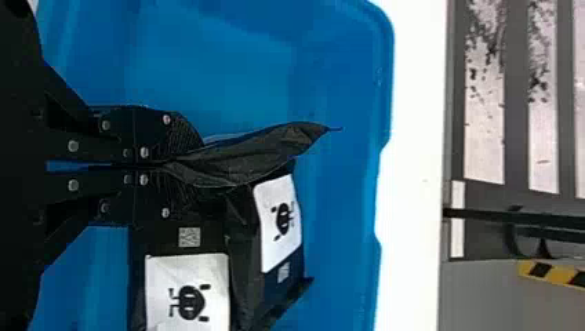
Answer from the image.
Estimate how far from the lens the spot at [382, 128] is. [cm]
25.9

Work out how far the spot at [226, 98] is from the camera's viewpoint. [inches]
10.6

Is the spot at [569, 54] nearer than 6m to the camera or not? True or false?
True

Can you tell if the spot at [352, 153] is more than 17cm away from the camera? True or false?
True

